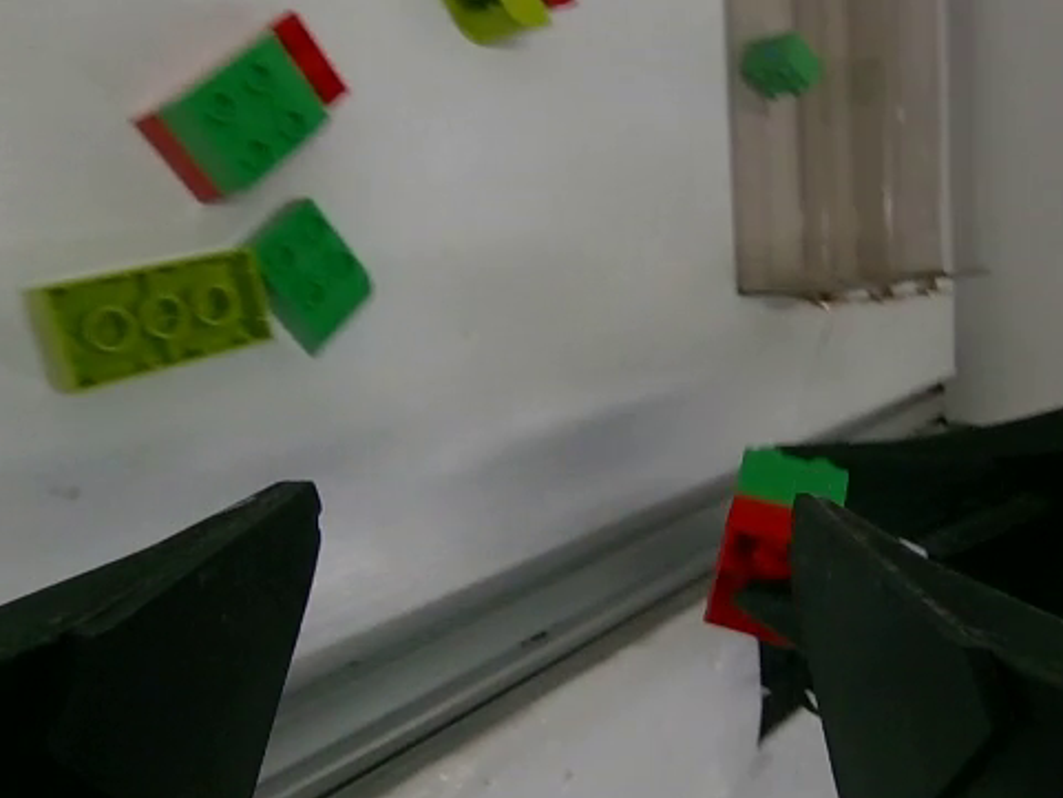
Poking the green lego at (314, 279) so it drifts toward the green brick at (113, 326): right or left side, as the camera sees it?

Right

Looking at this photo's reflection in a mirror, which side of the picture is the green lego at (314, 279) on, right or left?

Right

